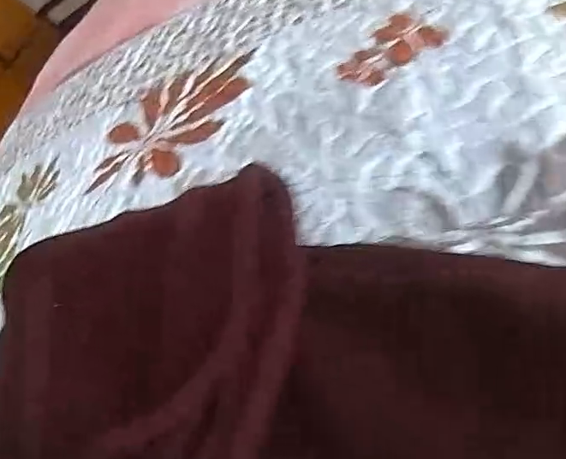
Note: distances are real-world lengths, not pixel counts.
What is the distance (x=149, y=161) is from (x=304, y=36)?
0.518ft

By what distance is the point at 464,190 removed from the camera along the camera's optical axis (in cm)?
23.8

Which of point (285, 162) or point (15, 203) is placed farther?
point (15, 203)

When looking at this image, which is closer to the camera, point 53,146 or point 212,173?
point 212,173

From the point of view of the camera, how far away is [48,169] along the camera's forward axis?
533mm

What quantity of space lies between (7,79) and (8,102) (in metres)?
0.113

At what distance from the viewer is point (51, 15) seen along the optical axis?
5.681 feet

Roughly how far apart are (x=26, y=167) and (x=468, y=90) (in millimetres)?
514

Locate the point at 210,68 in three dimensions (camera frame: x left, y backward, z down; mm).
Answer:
(63, -457, -148)

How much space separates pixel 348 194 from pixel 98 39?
69.3 cm

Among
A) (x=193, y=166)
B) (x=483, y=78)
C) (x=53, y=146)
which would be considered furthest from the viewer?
(x=53, y=146)

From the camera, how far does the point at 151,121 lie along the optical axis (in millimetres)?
455

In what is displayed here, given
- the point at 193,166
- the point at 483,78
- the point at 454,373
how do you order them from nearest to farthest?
the point at 454,373, the point at 483,78, the point at 193,166

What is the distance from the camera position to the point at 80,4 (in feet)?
5.469

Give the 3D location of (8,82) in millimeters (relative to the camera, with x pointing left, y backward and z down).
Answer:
(1097, -1914, -676)

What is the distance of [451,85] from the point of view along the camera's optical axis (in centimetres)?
28.5

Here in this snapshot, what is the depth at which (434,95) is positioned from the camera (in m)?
0.287

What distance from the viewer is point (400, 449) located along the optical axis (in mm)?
162

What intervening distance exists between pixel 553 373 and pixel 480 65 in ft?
0.651

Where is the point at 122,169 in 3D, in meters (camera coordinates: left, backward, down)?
(0.133, -0.429, -0.055)

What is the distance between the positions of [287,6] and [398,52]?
0.174 metres

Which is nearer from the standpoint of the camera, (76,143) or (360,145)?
(360,145)

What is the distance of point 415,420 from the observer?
0.164m
